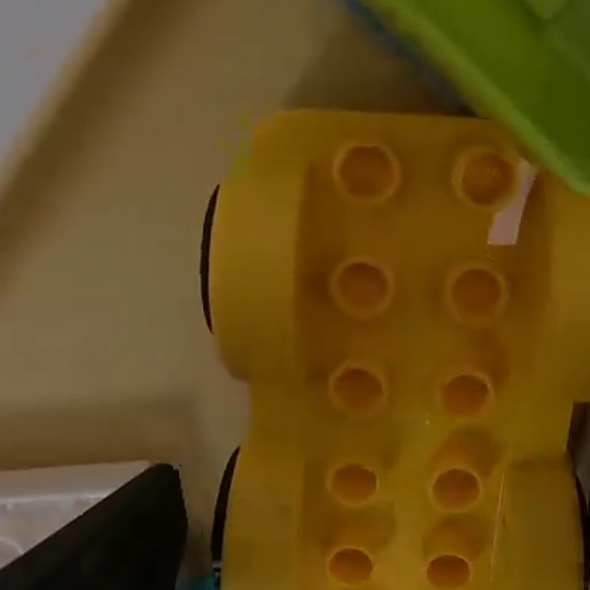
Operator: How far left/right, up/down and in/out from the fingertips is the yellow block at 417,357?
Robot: 0.004 m to the right, 0.028 m up, 0.002 m back
